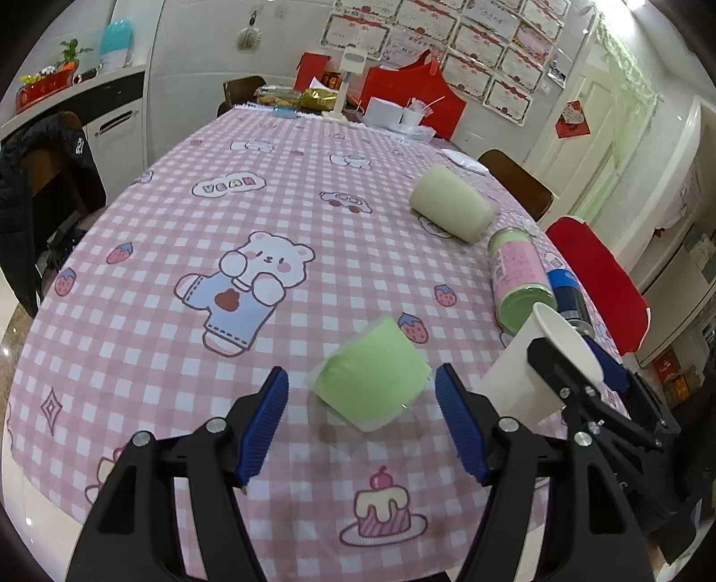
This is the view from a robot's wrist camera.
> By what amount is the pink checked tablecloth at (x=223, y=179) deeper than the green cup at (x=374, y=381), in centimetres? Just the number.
17.1
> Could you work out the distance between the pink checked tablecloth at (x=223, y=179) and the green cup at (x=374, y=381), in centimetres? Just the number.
31.7
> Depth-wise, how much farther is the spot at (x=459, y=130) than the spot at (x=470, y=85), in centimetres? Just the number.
19.3
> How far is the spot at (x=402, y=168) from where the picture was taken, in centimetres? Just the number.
51.3
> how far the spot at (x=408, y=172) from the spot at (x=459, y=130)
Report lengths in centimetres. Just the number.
97.0
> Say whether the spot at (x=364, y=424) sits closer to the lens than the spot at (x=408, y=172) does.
yes
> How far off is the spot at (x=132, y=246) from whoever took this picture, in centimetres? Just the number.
18.9
